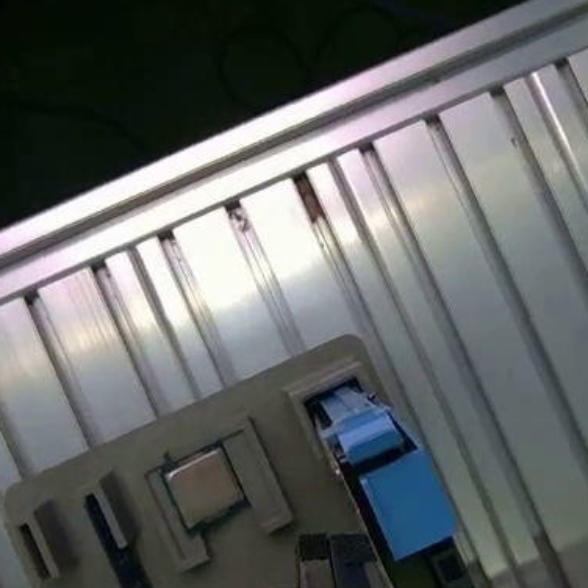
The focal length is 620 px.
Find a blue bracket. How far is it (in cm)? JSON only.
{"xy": [390, 458], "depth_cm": 18.0}
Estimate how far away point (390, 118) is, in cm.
34.1
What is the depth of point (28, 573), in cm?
30.4
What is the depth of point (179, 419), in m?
0.326
